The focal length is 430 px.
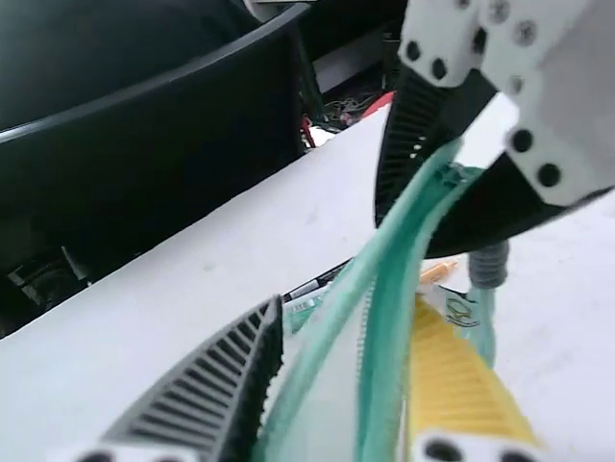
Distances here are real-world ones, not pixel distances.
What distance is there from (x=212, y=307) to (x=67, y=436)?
162 millimetres

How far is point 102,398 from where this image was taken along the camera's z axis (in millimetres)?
395

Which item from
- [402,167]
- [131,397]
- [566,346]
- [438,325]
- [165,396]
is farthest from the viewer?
[131,397]

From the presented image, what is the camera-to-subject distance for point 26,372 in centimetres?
45.8

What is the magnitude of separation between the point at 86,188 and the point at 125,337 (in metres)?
0.215

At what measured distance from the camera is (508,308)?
1.087 ft

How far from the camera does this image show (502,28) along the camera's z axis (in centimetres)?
10.4

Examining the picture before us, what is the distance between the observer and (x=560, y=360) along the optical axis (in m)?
0.288

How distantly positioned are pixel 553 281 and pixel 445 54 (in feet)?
0.902

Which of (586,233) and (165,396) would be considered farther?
(586,233)

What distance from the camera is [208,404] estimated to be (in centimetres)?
8.6

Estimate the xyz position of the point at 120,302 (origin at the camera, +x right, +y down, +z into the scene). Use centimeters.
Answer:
(-21.3, 8.8, 49.9)

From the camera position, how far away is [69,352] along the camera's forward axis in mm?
460

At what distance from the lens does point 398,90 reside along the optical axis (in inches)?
5.93

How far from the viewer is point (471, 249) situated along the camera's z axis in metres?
0.140

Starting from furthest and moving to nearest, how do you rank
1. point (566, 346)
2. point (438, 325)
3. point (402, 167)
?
point (566, 346) > point (402, 167) > point (438, 325)

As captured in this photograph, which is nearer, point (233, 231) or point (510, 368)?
point (510, 368)

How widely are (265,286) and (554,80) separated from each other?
0.370m

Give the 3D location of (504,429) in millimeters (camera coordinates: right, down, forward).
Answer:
(36, 37, 80)

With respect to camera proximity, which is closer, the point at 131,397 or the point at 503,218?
the point at 503,218

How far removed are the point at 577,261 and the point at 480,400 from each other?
313mm

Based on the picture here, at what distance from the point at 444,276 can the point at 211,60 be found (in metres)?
0.384

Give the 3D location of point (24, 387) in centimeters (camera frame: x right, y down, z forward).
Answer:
(-28.6, 16.3, 44.0)
